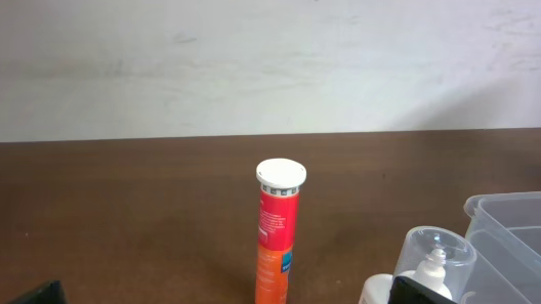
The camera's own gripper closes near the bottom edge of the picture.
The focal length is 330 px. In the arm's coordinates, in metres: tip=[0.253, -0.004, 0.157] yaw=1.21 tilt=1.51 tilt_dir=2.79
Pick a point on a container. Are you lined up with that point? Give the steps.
Container: at (510, 290)
Where the gripper would land if it went straight down: below the picture
Offset right in the picture ≈ 0.204 m
Offset up in the picture ≈ 0.103 m
Picture right, in the arm's axes = (cos(yaw), sin(yaw)) = (cos(1.21), sin(1.21)) = (0.353, 0.936)
Picture up, in the arm's axes = (-sin(yaw), cos(yaw)) = (-0.936, 0.353)
Move = offset right × picture right + offset up × picture up = 0.204 × (0.353, 0.936) + 0.103 × (-0.936, 0.353) = (-0.024, 0.227) m
Goal = tip + move = (0.253, -0.004) + (-0.024, 0.227) = (0.229, 0.223) m
Length of the move = √((-0.024)² + 0.227²) = 0.228 m
Lined up (within 0.02 m)? 0.228 ≥ 0.02, so no
